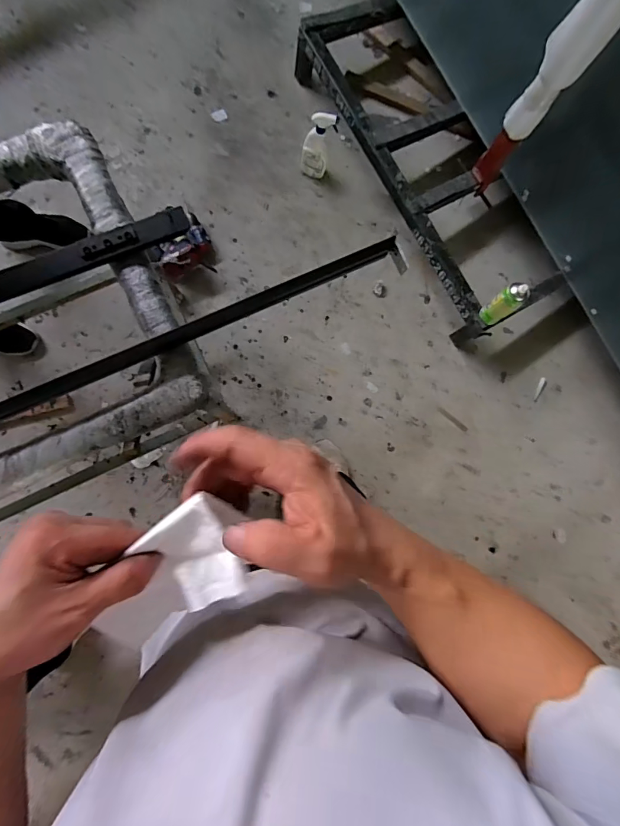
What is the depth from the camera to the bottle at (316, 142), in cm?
141.1
